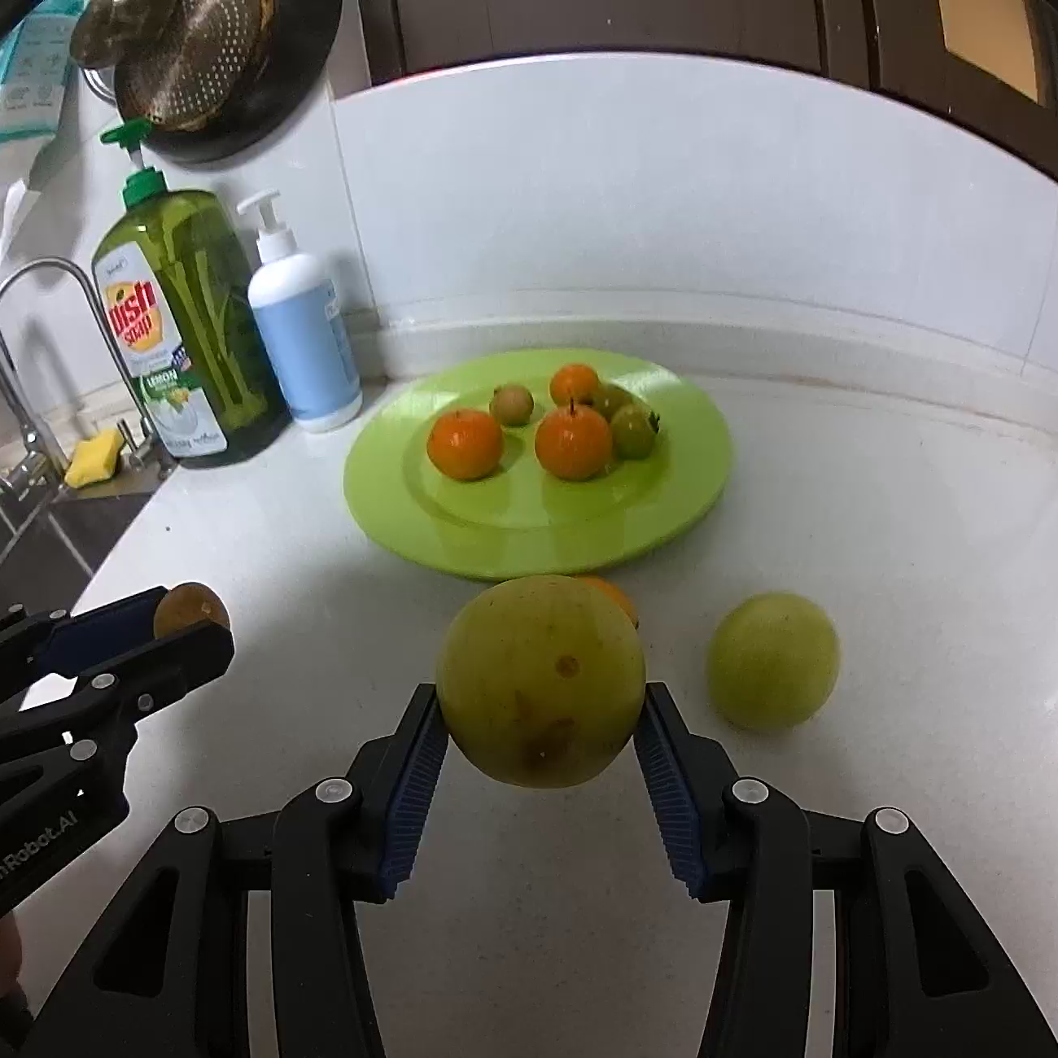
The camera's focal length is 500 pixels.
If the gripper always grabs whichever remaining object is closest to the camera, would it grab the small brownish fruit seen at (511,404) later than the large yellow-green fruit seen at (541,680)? Yes.
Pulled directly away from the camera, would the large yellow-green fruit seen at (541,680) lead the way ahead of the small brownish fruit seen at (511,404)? No.
